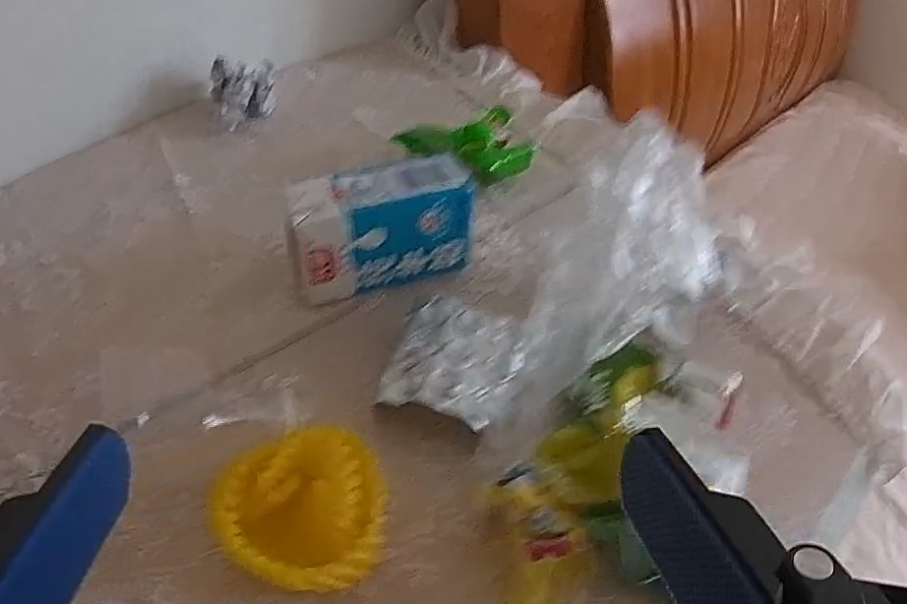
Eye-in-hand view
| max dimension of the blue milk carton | 112 mm |
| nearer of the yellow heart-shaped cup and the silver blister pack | The yellow heart-shaped cup |
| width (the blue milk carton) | 75 mm |
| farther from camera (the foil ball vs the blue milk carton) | The foil ball |
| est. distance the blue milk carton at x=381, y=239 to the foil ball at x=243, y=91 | 231 mm |
